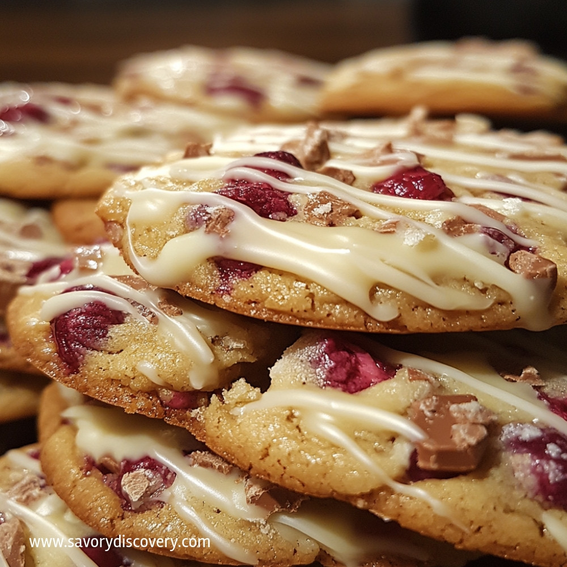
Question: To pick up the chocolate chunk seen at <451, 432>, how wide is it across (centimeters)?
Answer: 1.1 centimeters

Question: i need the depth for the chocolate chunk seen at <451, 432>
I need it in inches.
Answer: 5.3 inches

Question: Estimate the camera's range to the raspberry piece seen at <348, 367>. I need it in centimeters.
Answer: 14.5 centimeters

